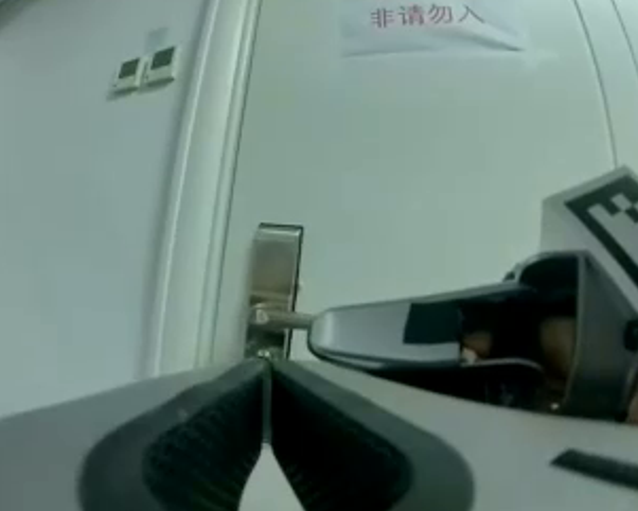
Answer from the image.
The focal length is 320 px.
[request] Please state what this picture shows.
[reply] The picture shows a gripper's view of a pale door with a metal handle, beside which a grey device is positioned.
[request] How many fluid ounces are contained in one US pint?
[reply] One US pint contains 16 US fluid ounces.
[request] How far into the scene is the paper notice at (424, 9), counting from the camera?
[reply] 42.3 centimetres
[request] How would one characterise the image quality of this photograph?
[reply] Somewhat soft and slightly blurry.
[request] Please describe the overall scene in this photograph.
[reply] A pale door with a metal handle and a paper sign bearing red Chinese characters is seen from a low angle, with two small wall-mounted panels to its left. The dark fingers of a gripper occupy the bottom of the view. On the right is a grey device with a black-and-white patterned marker near it.
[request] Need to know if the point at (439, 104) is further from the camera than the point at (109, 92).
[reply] No
